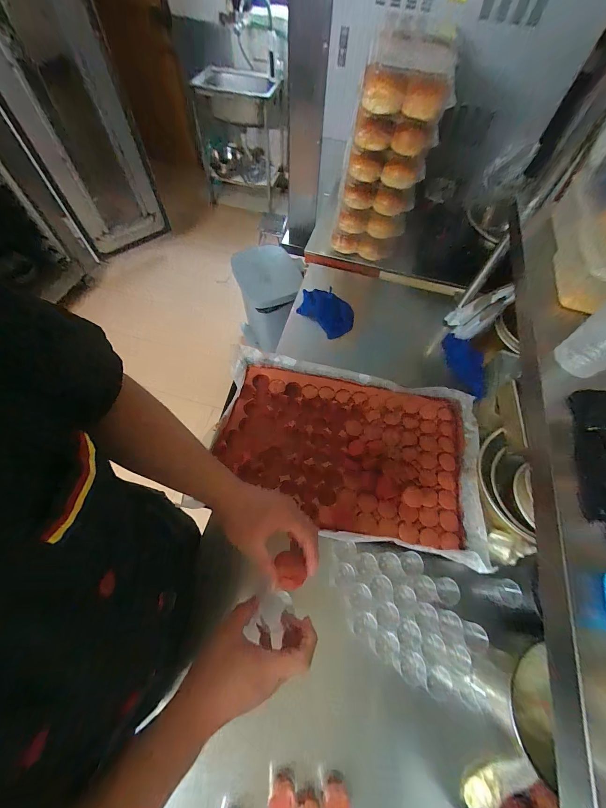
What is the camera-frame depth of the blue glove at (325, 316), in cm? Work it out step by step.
Opposite edges: (302, 290), (351, 330)
Physical size across the line of sight ~ 20.0 cm
Apparent size = sqrt((351 - 302)**2 + (330 - 290)**2) = 63 px
Focal length ~ 300 px
Depth = focal length * physical size / apparent size = 300 * 20.0 / 63 = 95.2 cm
